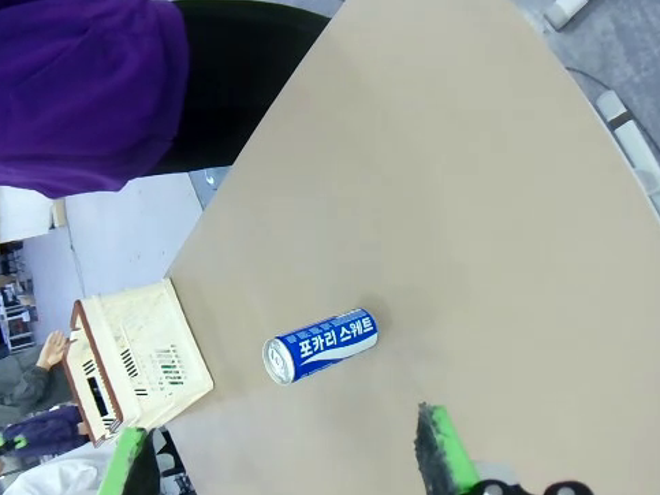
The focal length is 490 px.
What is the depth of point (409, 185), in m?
0.497
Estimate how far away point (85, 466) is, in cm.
189.7
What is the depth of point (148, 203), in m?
2.945
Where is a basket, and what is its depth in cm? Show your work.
Pixel: (134, 365)
Endpoints: (111, 294), (155, 425)
Apparent size = √((155 − 111)² + (425 − 294)²) = 138 px
Real size ≈ 27.1 cm
Depth = focal length × real size / apparent size = 490 × 27.1 / 138 = 96.2 cm
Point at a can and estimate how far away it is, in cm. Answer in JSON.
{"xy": [304, 352], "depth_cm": 50.8}
